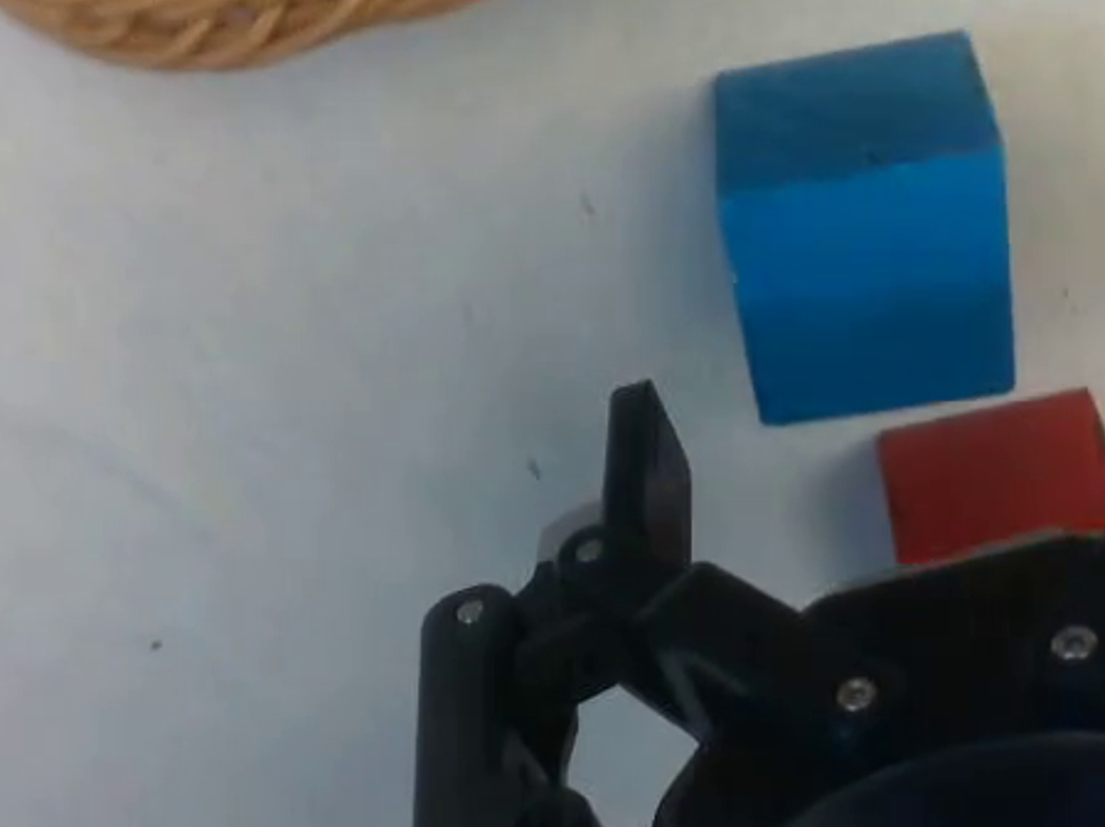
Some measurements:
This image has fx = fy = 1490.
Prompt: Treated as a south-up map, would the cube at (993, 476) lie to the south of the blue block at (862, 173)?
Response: no

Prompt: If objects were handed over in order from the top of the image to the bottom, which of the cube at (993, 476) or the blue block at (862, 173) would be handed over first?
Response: the blue block

